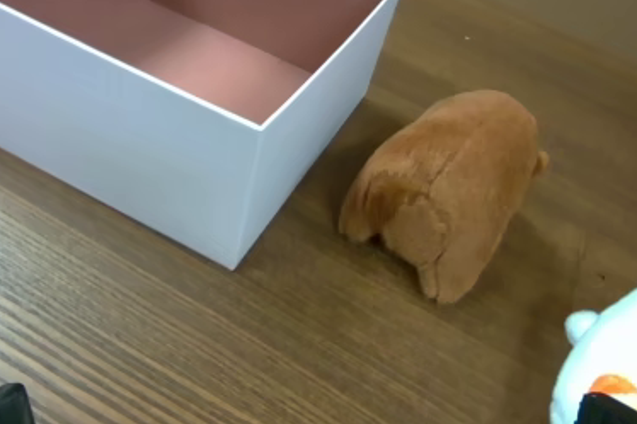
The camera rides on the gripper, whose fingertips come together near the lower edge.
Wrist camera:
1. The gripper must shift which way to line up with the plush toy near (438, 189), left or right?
I'd say right.
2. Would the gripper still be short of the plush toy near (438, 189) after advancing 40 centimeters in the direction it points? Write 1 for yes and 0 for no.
0
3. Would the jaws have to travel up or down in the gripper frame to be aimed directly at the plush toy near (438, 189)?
Move down.
